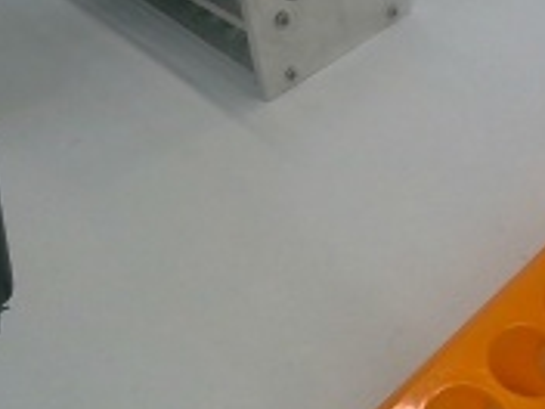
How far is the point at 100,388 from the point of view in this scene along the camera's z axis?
0.234 meters

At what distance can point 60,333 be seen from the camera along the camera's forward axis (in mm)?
254

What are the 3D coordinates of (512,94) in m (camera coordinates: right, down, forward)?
(0.109, -0.050, 0.300)

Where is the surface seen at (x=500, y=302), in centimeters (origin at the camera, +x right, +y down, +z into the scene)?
(5.9, 2.5, 17.4)

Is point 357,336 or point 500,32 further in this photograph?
point 500,32

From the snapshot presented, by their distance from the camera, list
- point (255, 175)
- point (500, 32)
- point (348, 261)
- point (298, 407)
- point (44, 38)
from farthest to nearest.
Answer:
point (44, 38), point (500, 32), point (255, 175), point (348, 261), point (298, 407)

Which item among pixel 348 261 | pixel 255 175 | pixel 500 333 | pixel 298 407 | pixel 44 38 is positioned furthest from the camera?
pixel 44 38

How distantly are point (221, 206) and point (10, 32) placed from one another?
22.1 cm

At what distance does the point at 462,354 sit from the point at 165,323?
11.9 cm

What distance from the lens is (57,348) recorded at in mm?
249

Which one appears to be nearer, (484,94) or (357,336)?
(357,336)

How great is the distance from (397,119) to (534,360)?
157 millimetres

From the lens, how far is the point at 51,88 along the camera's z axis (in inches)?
14.42

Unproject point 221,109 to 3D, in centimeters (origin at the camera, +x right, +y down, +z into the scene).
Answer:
(-2.5, -4.6, 32.7)

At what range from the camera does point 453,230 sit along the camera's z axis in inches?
9.97

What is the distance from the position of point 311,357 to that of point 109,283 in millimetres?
87

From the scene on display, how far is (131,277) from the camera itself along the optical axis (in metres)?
0.266

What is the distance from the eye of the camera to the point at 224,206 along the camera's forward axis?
0.283 meters

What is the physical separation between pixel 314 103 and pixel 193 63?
7.8 centimetres

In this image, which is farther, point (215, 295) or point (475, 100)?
point (475, 100)

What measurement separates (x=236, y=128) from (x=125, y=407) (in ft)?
0.458

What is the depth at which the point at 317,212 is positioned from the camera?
27.2 centimetres

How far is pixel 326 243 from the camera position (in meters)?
0.260
